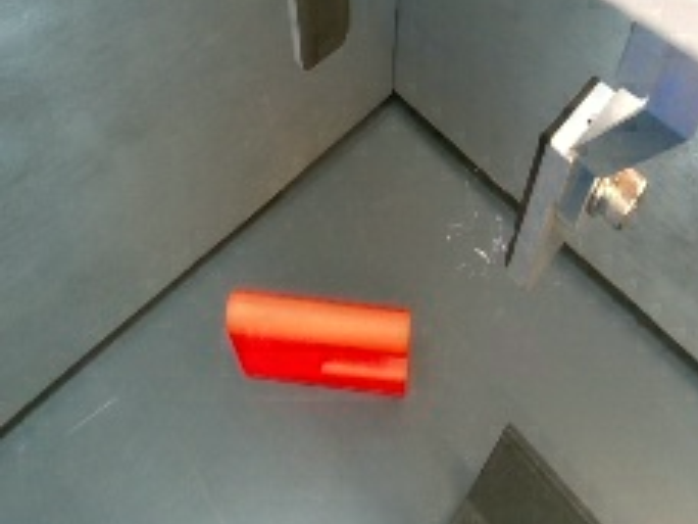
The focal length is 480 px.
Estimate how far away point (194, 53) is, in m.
0.32
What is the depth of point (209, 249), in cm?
33.4
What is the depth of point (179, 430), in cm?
28.3
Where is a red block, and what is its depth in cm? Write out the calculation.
Location: (273, 338)
Edges: (227, 331), (409, 353)
Apparent size = sqrt((409 - 227)^2 + (353 - 331)^2) = 183 px
True size ≈ 10.0 cm
Depth = focal length * true size / apparent size = 480 * 10.0 / 183 = 26.2 cm
